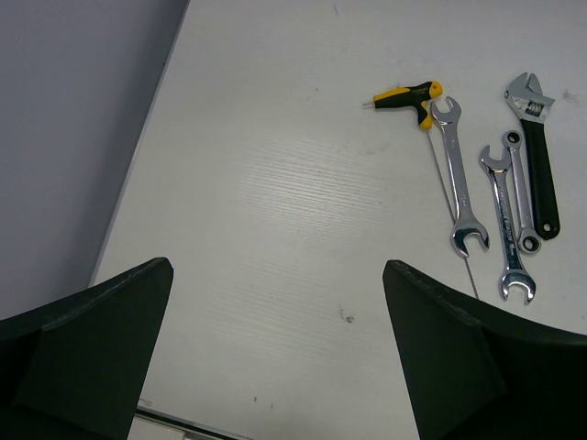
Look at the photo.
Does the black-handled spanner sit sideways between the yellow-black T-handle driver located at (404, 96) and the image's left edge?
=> No
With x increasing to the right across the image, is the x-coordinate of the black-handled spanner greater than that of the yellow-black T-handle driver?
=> Yes
